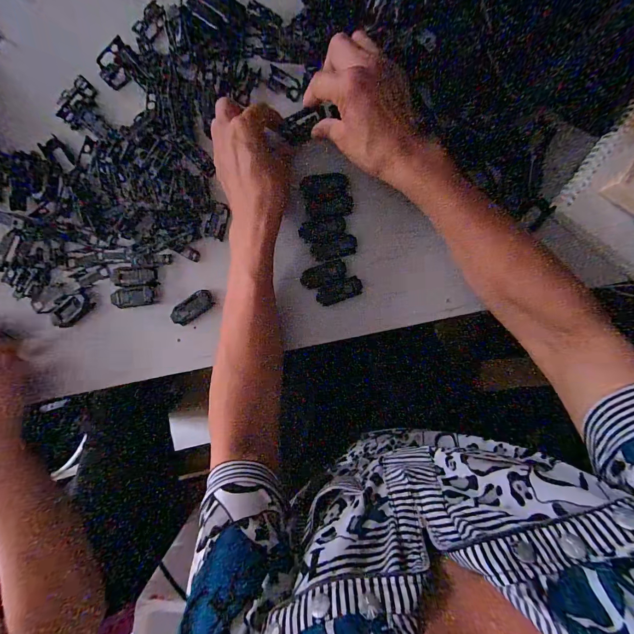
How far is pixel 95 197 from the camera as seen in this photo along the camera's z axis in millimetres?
344

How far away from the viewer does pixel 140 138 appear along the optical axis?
1.102ft

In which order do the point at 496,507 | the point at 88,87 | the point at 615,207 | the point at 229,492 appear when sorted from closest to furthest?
the point at 496,507, the point at 229,492, the point at 615,207, the point at 88,87

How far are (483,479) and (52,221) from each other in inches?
19.57

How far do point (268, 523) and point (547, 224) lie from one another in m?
0.389

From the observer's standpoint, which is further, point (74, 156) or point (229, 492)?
point (74, 156)

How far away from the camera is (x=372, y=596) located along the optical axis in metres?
0.171

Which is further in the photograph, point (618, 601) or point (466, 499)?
point (466, 499)

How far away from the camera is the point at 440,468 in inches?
10.41

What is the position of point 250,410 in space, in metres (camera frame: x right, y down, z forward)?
(-0.060, 0.085, 0.279)

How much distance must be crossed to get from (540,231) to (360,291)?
7.82 inches

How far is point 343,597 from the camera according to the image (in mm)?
171

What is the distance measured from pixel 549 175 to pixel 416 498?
34.8 cm

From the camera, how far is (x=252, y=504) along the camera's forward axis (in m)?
0.233

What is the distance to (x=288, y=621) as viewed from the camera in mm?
172

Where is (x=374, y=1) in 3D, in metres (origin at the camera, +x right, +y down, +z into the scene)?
(0.059, -0.323, 0.315)

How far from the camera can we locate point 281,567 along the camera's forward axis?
8.43 inches

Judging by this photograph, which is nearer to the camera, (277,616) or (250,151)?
(277,616)

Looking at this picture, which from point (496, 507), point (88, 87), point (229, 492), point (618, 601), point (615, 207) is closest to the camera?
point (618, 601)

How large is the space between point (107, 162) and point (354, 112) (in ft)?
0.914

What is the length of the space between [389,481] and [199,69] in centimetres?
45.6

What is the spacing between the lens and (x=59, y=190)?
1.138ft

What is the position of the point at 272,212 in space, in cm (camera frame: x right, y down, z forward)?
(-4.2, -9.7, 28.8)
